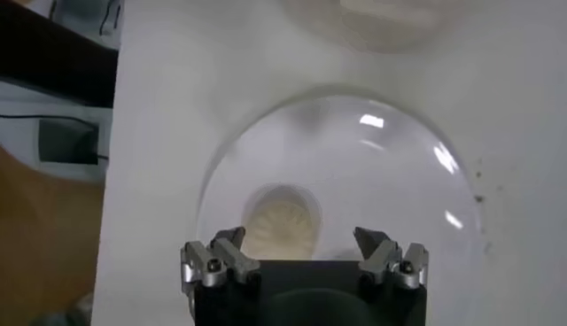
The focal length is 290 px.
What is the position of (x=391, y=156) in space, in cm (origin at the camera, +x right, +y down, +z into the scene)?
(12.1, -0.9, 33.5)

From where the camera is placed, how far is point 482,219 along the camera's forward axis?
1.142 ft

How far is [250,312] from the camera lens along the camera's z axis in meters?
0.126

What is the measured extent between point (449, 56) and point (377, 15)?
10.4cm

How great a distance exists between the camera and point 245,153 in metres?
0.315

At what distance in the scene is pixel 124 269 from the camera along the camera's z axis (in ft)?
1.076

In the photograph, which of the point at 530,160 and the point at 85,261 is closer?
the point at 530,160

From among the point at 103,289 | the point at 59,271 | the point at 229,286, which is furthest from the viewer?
the point at 59,271

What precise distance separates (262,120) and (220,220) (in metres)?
0.118

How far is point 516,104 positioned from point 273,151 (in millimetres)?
312

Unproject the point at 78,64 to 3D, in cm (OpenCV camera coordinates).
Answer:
(-51.6, -24.8, 71.2)

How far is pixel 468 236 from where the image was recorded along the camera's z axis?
0.328 meters

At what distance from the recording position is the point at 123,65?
13.67 inches

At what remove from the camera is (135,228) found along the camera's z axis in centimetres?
33.2

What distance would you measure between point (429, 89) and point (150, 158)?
0.348 m

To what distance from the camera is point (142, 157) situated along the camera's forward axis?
338 mm

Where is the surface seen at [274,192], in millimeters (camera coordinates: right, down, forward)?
(-14, 32, 331)

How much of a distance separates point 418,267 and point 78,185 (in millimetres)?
1048

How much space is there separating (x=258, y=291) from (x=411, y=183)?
25.6 cm

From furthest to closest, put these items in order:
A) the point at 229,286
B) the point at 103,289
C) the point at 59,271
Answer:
1. the point at 59,271
2. the point at 103,289
3. the point at 229,286

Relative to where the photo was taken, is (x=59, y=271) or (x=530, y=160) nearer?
(x=530, y=160)

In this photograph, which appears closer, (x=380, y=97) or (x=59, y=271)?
(x=380, y=97)

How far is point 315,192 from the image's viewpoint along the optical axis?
33.6cm
